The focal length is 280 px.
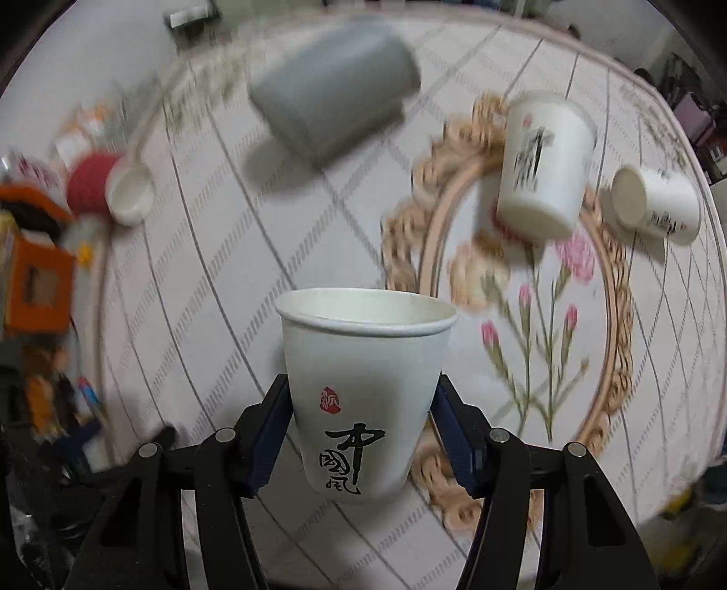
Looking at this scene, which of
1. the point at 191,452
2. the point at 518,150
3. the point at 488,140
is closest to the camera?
the point at 191,452

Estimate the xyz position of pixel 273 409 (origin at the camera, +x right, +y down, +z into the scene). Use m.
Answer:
(-0.031, 0.035, 0.090)

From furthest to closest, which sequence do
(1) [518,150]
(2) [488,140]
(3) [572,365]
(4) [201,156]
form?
(4) [201,156]
(2) [488,140]
(3) [572,365]
(1) [518,150]

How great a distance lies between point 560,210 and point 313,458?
0.180 metres

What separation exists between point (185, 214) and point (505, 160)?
26.3 centimetres

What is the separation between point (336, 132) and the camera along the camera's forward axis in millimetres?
163

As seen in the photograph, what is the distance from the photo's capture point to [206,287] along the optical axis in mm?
198

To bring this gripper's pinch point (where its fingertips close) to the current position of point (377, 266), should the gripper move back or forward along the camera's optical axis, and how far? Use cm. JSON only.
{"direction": "forward", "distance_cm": 5.4}

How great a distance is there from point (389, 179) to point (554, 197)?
0.379 ft

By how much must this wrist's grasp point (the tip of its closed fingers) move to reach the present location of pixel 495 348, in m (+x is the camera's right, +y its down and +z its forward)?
(0.087, -0.010, 0.039)

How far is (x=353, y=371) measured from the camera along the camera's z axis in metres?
0.081

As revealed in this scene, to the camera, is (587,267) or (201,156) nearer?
(587,267)

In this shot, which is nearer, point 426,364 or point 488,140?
point 426,364

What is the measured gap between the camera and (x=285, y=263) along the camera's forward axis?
0.629ft

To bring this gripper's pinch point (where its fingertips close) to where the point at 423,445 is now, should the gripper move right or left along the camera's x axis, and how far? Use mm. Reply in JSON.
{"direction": "right", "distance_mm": 40}

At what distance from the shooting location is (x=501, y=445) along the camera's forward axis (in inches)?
2.71

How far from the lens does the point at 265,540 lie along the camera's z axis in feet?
0.556

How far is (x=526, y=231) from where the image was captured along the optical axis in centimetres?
16.6

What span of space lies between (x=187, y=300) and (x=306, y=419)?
16.9 centimetres

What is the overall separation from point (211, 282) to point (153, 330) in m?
0.081

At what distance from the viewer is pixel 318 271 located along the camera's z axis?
188 millimetres

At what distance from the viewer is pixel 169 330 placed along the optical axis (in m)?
0.199

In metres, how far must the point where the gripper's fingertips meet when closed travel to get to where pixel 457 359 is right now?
0.073

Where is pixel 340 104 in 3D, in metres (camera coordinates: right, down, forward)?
(-0.013, -0.130, 0.144)

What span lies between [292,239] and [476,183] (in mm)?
142

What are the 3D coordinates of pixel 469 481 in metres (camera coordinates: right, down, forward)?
(0.031, 0.050, 0.065)
